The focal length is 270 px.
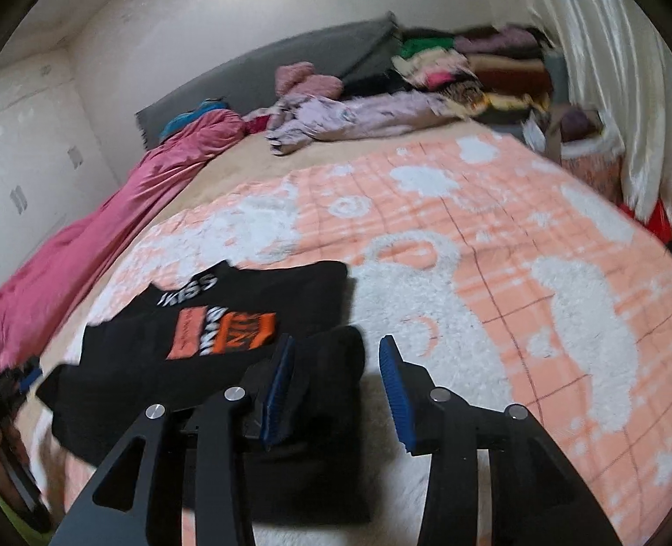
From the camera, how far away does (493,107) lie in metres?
1.044

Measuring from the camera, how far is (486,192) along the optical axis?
0.319m

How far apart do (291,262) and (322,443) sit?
0.215 meters

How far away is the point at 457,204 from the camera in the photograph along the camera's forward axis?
31.1 cm

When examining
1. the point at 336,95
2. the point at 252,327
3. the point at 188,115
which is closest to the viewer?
the point at 252,327

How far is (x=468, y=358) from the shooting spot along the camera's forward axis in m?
0.164

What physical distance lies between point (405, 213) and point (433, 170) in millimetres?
149

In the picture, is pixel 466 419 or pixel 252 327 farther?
pixel 252 327

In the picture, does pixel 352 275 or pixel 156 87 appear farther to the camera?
pixel 156 87

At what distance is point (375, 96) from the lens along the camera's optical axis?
4.368ft

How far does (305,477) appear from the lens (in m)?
0.114

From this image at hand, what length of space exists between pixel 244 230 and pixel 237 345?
251 mm

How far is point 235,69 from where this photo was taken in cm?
143.8

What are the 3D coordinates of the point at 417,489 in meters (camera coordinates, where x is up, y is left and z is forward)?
(-0.123, -0.046, 0.111)

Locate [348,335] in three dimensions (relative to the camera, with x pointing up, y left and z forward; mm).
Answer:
(-37, -8, 159)

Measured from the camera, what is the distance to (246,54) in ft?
4.649

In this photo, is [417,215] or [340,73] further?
[340,73]

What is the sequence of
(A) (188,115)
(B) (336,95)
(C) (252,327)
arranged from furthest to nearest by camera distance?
(A) (188,115), (B) (336,95), (C) (252,327)

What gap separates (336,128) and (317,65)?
4.032 ft

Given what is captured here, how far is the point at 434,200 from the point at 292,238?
0.633 feet

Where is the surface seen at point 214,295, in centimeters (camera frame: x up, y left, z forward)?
(-2.6, 13.8, 28.5)

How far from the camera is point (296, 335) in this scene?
0.661ft

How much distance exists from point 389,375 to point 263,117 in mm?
1709
